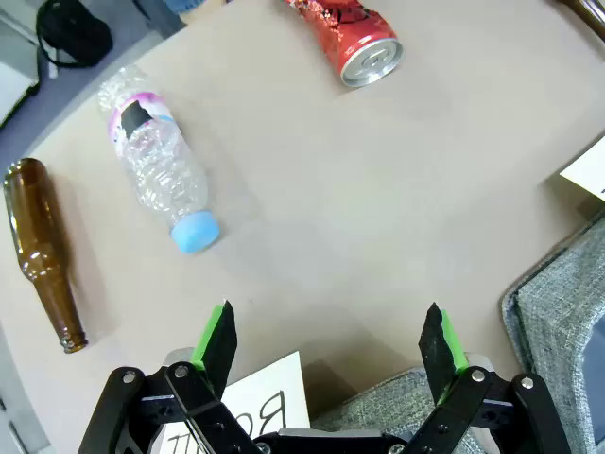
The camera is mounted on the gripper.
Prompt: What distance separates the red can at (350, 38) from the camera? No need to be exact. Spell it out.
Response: twenty-one centimetres

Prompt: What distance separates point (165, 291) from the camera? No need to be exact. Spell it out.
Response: twenty-six centimetres

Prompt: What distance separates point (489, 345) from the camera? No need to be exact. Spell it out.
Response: twenty-two centimetres

